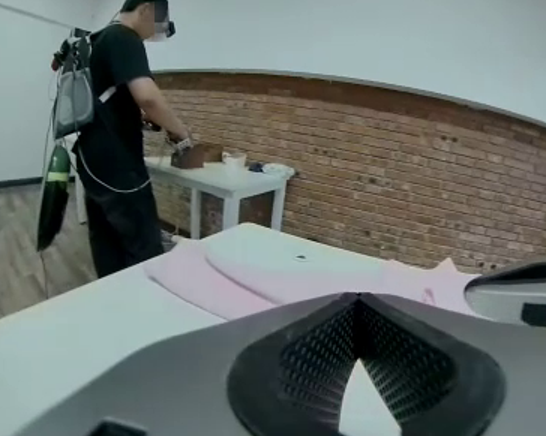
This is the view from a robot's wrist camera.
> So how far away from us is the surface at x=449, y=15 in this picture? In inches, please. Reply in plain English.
Depth: 27.8 inches.
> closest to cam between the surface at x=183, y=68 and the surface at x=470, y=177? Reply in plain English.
The surface at x=470, y=177, I think.
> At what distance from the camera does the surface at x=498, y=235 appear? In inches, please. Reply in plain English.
37.8 inches from the camera.
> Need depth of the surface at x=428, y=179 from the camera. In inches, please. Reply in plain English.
The depth is 43.8 inches.
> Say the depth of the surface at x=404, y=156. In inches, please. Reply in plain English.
Looks like 45.4 inches.
